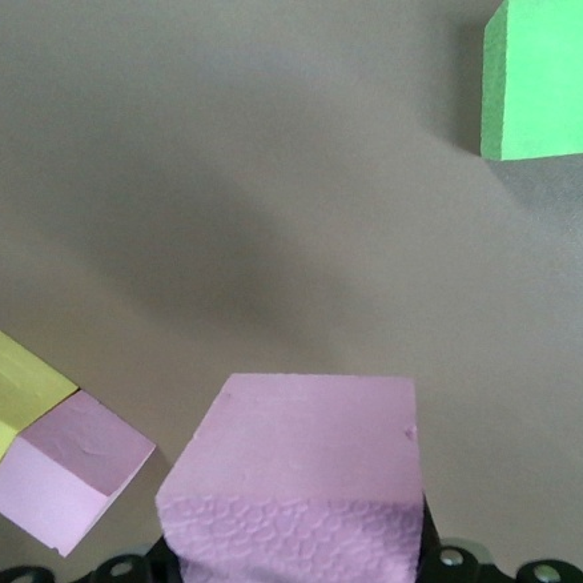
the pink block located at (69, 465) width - 6.4 cm.
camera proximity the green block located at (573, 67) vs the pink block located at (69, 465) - The green block.
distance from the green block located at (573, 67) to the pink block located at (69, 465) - 32.1 cm.
